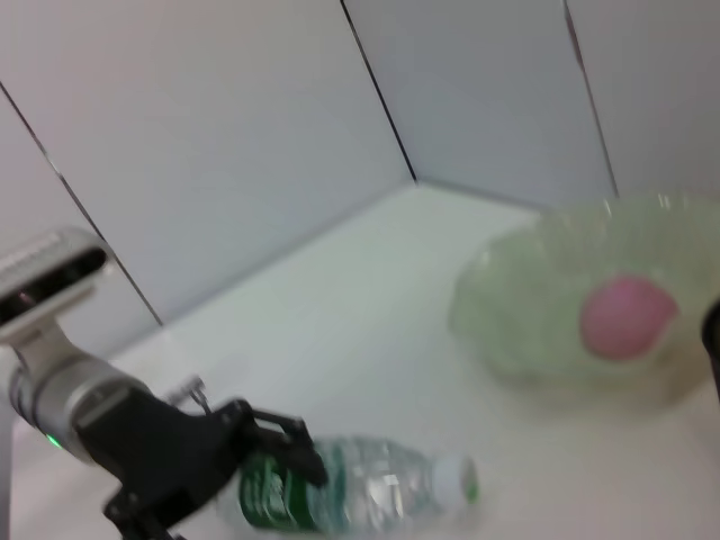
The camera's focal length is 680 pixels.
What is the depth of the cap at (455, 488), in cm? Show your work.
Actual size ≈ 3.0 cm
Edge pixels: (455, 456), (455, 510)
Apparent size = 510 - 456 = 54 px
Distance from the camera = focal length · actual size / apparent size = 680 · 3.0 / 54 = 37.8 cm
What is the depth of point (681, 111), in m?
0.49
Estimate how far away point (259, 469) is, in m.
0.44
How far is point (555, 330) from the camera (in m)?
0.54
